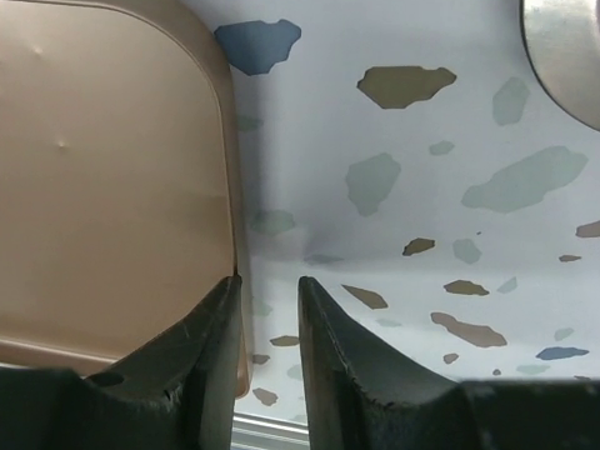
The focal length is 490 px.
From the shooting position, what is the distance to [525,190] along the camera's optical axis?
12.2cm

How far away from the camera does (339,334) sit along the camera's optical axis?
9.7cm

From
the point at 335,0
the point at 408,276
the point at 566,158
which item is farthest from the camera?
the point at 408,276

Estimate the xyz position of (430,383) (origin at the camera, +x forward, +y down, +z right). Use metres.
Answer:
(0.072, 0.023, 0.019)

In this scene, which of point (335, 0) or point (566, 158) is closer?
point (335, 0)

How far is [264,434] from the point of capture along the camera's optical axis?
284 mm

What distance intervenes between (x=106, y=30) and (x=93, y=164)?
0.043 meters

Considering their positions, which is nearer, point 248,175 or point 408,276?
point 248,175

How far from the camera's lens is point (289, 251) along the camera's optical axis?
6.01 inches

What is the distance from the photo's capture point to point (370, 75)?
0.341 feet

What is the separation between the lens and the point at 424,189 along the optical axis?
12.6 centimetres

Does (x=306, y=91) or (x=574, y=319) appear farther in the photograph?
(x=574, y=319)

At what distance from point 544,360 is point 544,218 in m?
0.077

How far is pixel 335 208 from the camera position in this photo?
135 mm

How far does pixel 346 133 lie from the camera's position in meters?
0.116

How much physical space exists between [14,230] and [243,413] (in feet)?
0.519

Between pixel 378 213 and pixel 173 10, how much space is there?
72 mm

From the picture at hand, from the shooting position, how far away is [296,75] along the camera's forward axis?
0.106 metres

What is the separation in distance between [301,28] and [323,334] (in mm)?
61

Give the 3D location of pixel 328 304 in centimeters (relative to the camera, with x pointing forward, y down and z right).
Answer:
(11.9, 1.9, 0.7)

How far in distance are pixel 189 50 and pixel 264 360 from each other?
0.149 m

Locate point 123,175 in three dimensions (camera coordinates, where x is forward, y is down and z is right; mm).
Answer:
(135, -14, -49)

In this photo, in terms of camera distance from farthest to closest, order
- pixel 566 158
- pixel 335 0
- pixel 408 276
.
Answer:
pixel 408 276 → pixel 566 158 → pixel 335 0
